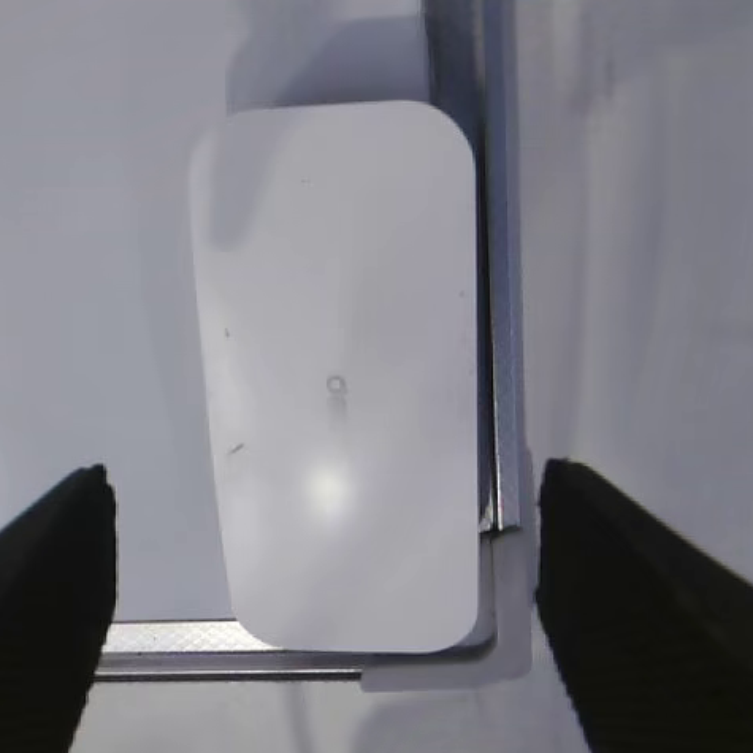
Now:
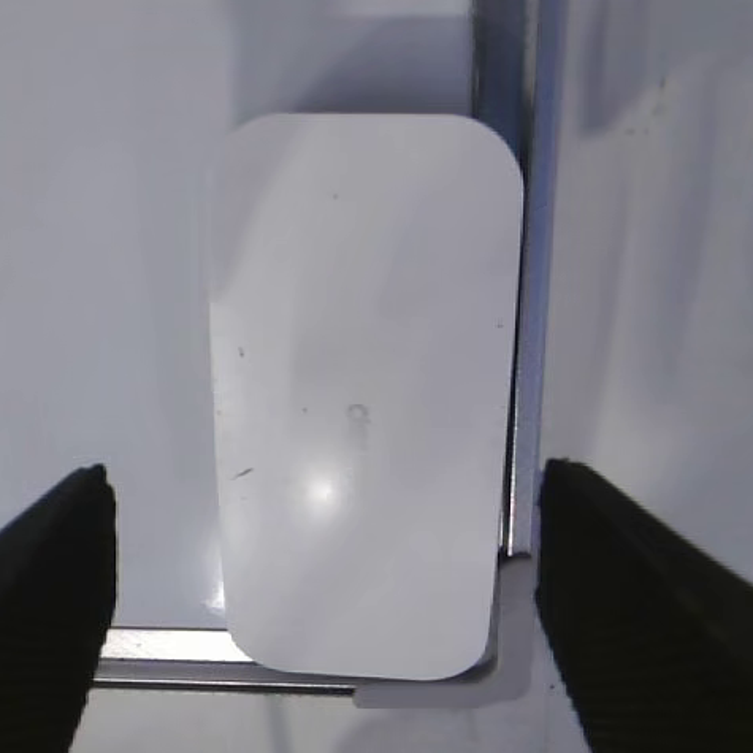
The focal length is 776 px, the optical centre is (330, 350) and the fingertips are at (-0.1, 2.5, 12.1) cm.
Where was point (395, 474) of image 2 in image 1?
[378, 448]
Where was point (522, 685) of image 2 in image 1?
[523, 662]
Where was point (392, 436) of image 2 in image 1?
[372, 410]
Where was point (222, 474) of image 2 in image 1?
[217, 454]
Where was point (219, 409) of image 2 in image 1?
[210, 390]
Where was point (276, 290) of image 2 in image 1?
[256, 273]
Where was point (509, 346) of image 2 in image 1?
[473, 314]
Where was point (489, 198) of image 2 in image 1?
[445, 177]
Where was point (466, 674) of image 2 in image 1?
[466, 650]
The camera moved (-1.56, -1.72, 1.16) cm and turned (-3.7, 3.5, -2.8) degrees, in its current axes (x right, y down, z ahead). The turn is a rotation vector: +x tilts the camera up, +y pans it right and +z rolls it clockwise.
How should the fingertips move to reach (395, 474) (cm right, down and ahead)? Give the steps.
Match in image 1: (378, 448)
Lens distortion: small
With the camera's turn undone = (378, 448) rotated by (3.7, -3.5, 2.8) degrees = (327, 398)
Parallax in y = 398 - 474 = -76 px
Pixels from centre = 398 - 350 = 48 px
Depth = (focal length * move down - pixels from centre * move ahead) / parallax = (776 * (-1.72) - 48 * 1.16) / (-76) = (-1334.72 - 55.68) / (-76) = -1390.4 / (-76) = 18.3 cm
Right of the camera = (x - centre x) * depth / focal length = (395 - 330) * 18.3 / 776 = 1.5 cm
Down from the camera = (y - centre y) * depth / focal length = (474 - 350) * 18.3 / 776 = 2.9 cm
From the fingertips = (right, down, depth) - fingertips = (1.5, 2.9, 18.3) - (-0.1, 2.5, 12.1) = (1.6, 0.4, 6.2) cm
If I closed now, would that point be between the fingertips? no
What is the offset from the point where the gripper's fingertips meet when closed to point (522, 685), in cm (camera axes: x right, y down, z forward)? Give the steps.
Match in image 1: (523, 662)
Lens distortion: small
With the camera's turn undone = (523, 662) rotated by (3.7, -3.5, 2.8) degrees = (456, 609)
Parallax in y = 609 - 685 = -76 px
Pixels from centre = 609 - 350 = 259 px
Depth = (focal length * move down - pixels from centre * move ahead) / parallax = (776 * (-1.72) - 259 * 1.16) / (-76) = (-1334.72 - 300.44) / (-76) = -1635.16 / (-76) = 21.5 cm
Right of the camera = (x - centre x) * depth / focal length = (522 - 330) * 21.5 / 776 = 5.3 cm
Down from the camera = (y - centre y) * depth / focal length = (685 - 350) * 21.5 / 776 = 9.3 cm
From the fingertips = (right, down, depth) - fingertips = (5.3, 9.3, 21.5) - (-0.1, 2.5, 12.1) = (5.4, 6.8, 9.4) cm
If I closed now, would that point be between the fingertips? no
